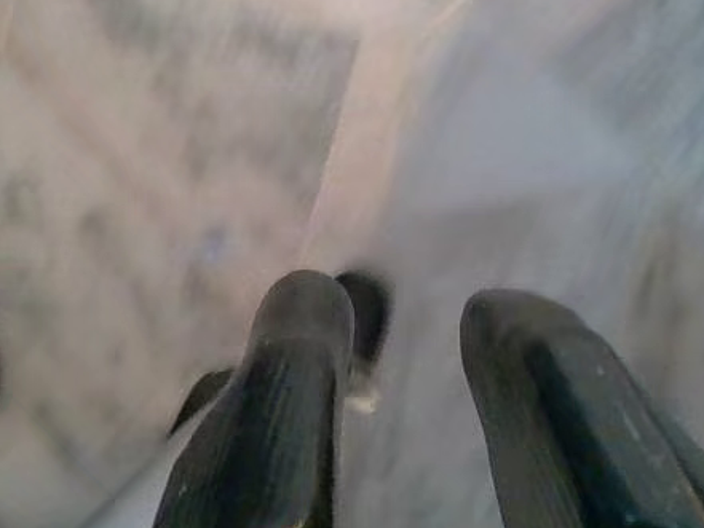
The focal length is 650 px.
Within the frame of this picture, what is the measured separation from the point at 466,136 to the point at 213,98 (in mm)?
247

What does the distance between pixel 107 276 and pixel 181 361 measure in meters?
0.112

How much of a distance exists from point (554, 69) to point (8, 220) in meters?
0.550

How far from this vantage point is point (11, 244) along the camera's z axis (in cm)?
61.4

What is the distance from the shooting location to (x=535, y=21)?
2.045ft

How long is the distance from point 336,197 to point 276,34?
16.3 cm

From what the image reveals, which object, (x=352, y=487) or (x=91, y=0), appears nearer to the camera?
(x=91, y=0)

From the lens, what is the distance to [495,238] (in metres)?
0.651

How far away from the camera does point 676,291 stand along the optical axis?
677 mm

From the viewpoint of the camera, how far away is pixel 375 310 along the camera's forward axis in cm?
64.4

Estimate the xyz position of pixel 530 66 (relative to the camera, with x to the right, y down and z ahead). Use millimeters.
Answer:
(171, -190, 629)

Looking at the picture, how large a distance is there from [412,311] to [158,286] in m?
0.255

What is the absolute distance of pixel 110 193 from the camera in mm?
615

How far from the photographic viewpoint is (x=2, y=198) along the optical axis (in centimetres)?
60.6

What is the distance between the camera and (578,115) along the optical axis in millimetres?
640

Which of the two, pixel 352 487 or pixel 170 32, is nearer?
pixel 170 32

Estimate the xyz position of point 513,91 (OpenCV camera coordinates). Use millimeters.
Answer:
(155, -166, 631)

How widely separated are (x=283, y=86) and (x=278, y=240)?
0.483 feet

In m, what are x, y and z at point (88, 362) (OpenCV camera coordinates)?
(-0.267, 0.101, 0.639)

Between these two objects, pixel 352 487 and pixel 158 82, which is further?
pixel 352 487

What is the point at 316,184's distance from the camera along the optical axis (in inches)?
24.73
